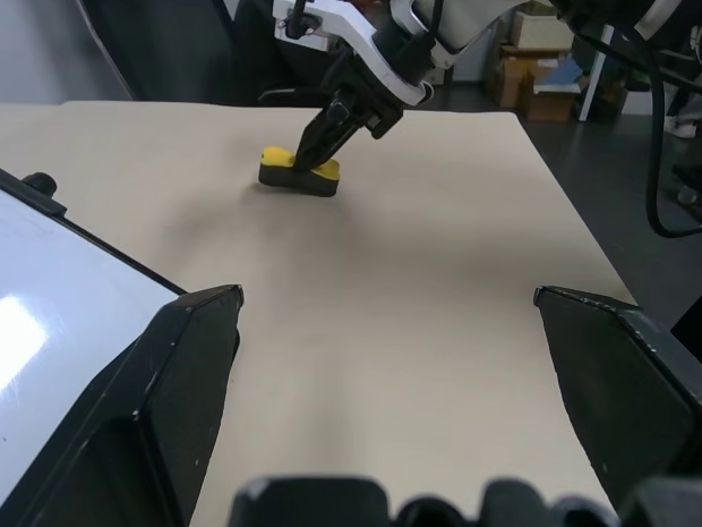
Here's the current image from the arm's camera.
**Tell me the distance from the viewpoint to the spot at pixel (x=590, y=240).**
38.1cm

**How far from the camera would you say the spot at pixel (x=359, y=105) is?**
36.2cm

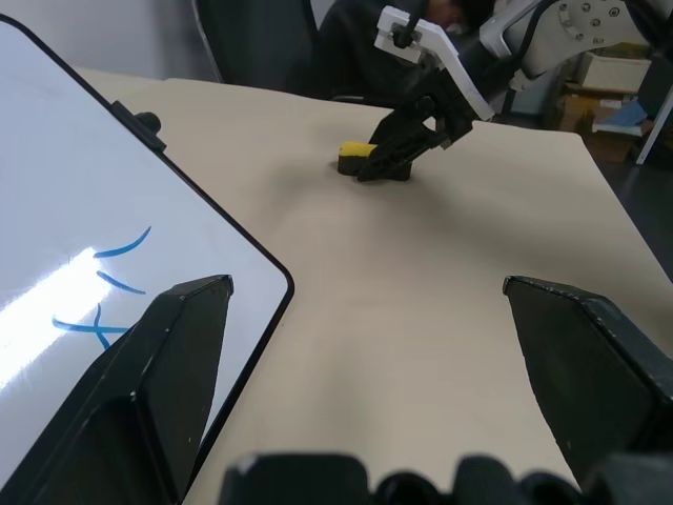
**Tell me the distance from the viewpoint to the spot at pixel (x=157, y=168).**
25.7cm

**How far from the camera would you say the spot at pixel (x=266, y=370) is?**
25.1cm

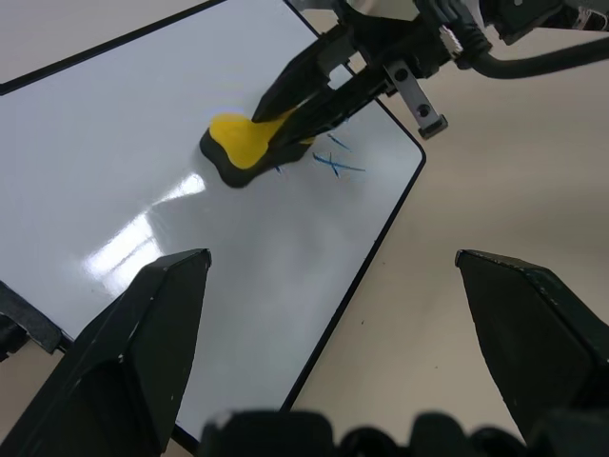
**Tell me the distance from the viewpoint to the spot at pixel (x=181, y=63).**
22.4cm

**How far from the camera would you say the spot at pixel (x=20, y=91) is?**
17.2cm

